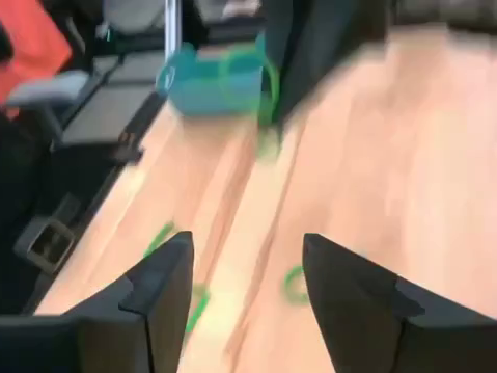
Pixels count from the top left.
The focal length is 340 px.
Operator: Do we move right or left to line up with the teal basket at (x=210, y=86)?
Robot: left
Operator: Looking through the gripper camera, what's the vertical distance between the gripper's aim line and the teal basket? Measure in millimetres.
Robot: up: 27 millimeters
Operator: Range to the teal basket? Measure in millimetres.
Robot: 419 millimeters
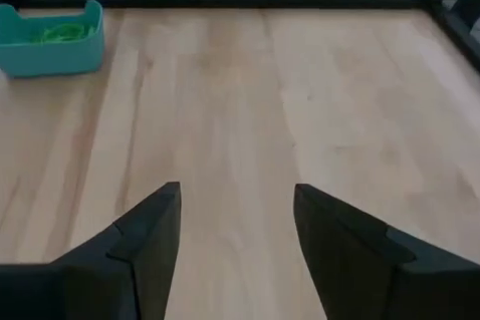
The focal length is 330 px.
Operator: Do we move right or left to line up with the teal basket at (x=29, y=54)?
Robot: left
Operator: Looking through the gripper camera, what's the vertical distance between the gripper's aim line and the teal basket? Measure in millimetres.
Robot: up: 15 millimeters
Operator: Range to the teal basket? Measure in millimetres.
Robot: 407 millimeters
